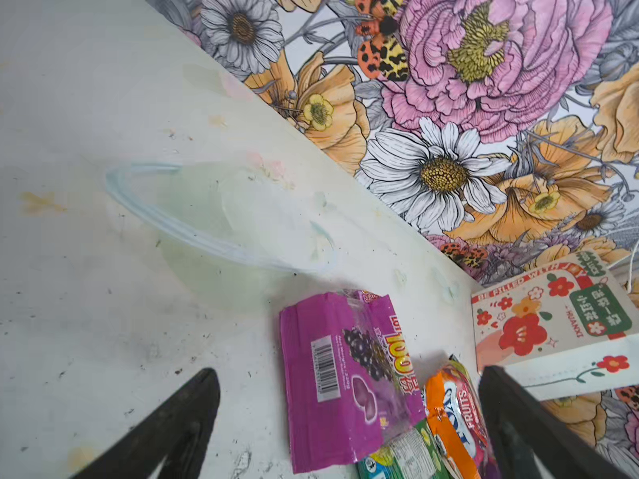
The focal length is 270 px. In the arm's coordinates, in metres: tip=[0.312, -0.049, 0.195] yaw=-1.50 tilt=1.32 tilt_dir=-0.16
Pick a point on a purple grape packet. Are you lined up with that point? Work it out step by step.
Purple grape packet: at (354, 396)
Spot straight below the gripper: (177, 450)
Error right in the picture ~ 0.111 m
Error up in the picture ~ 0.037 m
Picture right, in the arm's axes = (cos(yaw), sin(yaw)) = (cos(-1.50), sin(-1.50)) = (0.071, -0.997)
Picture up, in the arm's axes = (-sin(yaw), cos(yaw)) = (0.997, 0.071)
Move = error right * picture right + error up * picture up = 0.111 * (0.071, -0.997) + 0.037 * (0.997, 0.071) = (0.045, -0.108) m
Target = tip + move = (0.312, -0.049) + (0.045, -0.108) = (0.357, -0.157) m
Length of the move = sqrt(0.045**2 + (-0.108)**2) = 0.117 m
Lined up (within 0.02 m)? 0.117 >= 0.02, so no
